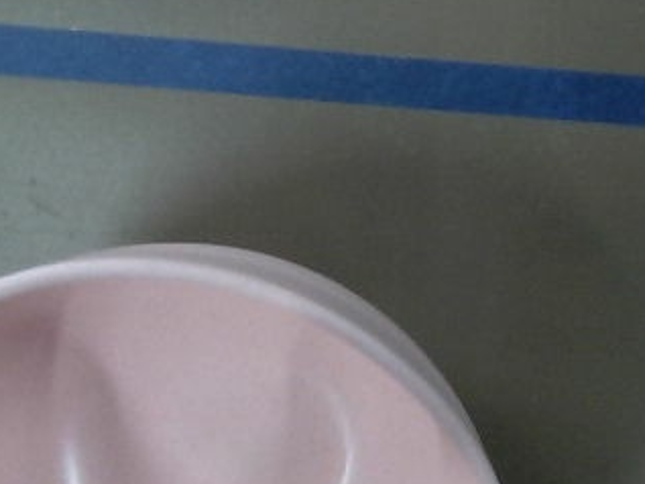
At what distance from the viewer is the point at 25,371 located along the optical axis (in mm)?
197

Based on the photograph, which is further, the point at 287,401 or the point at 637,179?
the point at 287,401

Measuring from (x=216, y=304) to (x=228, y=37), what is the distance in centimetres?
5.3

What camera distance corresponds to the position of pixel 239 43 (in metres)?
0.186

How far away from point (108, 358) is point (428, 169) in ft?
0.256

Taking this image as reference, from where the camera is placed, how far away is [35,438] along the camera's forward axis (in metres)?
0.203

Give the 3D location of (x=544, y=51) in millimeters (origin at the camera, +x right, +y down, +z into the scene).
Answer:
(42, -36, 177)

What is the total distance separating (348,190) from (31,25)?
0.069m

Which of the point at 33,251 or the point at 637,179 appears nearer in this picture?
the point at 637,179

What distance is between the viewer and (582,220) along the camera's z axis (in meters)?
0.185

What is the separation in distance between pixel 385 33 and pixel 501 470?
0.097 metres

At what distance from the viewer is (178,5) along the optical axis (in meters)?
0.186

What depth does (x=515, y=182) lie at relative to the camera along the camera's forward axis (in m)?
0.185

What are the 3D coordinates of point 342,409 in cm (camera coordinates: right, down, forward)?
(0.4, 3.5, 19.6)

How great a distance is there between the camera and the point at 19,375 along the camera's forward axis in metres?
0.195

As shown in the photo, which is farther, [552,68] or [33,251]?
[33,251]

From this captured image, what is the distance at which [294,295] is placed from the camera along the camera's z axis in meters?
0.150

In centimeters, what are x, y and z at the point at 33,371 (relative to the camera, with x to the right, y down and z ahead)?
(-5.7, 2.6, 19.8)

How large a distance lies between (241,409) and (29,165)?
0.217 ft

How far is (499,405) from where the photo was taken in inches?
7.84
